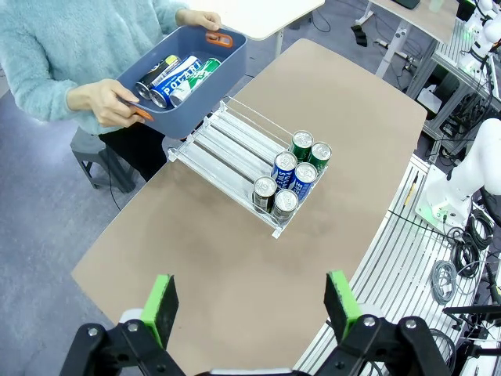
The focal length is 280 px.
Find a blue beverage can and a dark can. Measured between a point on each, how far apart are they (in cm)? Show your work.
Blue beverage can: pixel (286, 160), depth ≈ 63.4 cm
Dark can: pixel (264, 186), depth ≈ 62.5 cm
Offset in the image plane ≈ 7.5 cm
Depth offset = 63.4 - 62.5 = 0.9 cm
Total distance = sqrt(offset in the image plane^2 + depth offset^2) = sqrt(7.5^2 + 0.9^2) = 7.6 cm
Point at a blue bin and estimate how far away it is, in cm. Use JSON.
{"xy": [178, 121], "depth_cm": 57.3}
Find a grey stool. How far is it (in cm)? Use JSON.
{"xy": [89, 149], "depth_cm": 131.8}
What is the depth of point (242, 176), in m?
0.771
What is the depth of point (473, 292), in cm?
77.4
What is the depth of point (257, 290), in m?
0.652
